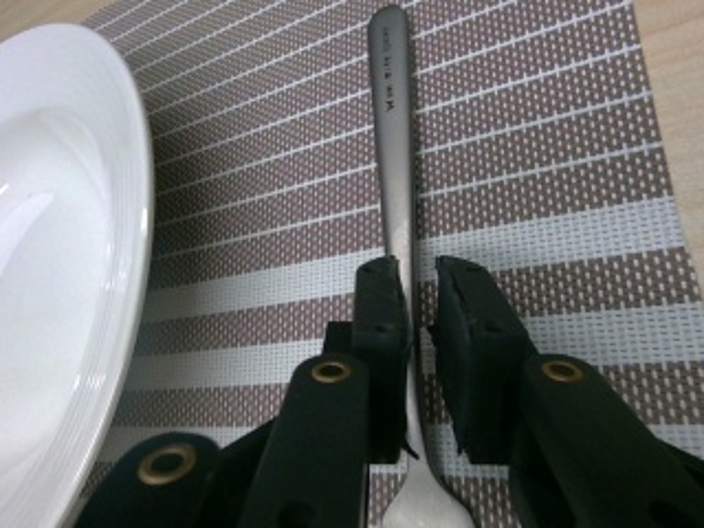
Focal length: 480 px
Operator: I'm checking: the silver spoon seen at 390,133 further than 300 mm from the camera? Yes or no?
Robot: no
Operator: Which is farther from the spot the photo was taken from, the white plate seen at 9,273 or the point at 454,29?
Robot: The white plate seen at 9,273 is further away.
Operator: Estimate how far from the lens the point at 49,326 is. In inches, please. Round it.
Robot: It's roughly 7 in from the lens.
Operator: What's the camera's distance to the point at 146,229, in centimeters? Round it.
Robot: Approximately 12 cm.
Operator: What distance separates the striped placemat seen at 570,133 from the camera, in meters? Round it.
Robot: Roughly 0.11 m.
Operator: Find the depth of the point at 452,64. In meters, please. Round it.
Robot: 0.13 m, roughly.
